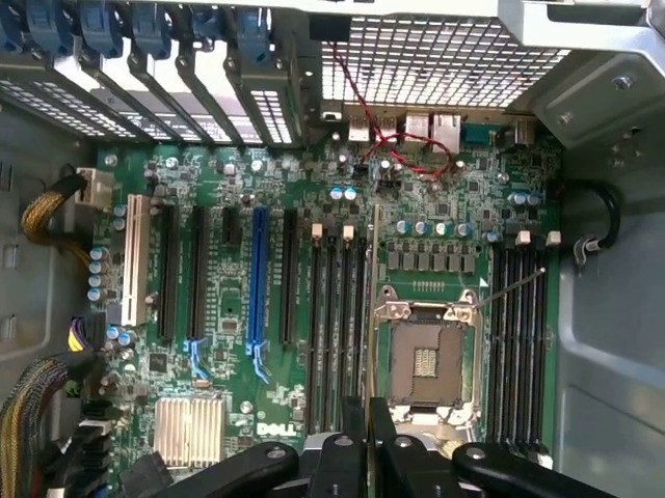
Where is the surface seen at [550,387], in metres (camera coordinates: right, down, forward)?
(0.151, 0.093, 0.280)

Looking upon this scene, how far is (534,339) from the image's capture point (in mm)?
279

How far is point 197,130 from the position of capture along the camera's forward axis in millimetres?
253

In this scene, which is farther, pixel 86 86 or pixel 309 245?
pixel 309 245

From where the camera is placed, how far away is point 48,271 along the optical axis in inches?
9.74

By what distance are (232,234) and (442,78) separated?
6.22 inches

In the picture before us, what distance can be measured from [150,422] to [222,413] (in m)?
0.052

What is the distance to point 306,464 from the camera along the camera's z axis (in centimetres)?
9.5

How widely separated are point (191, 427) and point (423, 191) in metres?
0.224

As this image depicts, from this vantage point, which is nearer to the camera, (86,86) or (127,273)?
(86,86)

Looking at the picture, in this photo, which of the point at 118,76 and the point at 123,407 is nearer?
the point at 118,76

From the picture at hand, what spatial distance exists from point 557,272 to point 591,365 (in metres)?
0.065

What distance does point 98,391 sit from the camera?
27.3 cm

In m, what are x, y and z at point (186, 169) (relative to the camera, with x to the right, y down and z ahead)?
(-0.100, -0.058, 0.282)

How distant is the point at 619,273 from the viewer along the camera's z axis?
231 millimetres

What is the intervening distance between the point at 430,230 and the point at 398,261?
0.032m

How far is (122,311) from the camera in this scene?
0.902ft

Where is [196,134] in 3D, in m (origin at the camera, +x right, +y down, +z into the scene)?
(-0.087, -0.077, 0.262)

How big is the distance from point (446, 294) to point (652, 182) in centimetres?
13.0

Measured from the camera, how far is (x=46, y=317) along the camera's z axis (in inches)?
9.79

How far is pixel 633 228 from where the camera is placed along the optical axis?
22.1cm
